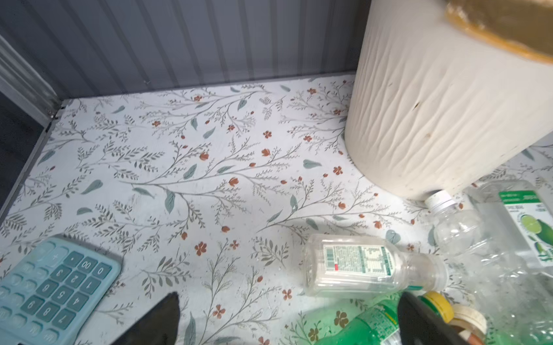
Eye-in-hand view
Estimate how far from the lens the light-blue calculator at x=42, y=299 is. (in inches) 10.1
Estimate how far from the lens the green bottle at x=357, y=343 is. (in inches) 7.6
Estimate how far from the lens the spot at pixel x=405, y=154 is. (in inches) 10.5
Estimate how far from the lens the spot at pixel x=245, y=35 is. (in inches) 17.7
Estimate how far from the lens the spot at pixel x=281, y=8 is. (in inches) 16.5
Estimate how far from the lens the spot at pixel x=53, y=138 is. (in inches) 16.5
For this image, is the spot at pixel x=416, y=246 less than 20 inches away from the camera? yes
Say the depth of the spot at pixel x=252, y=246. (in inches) 11.8
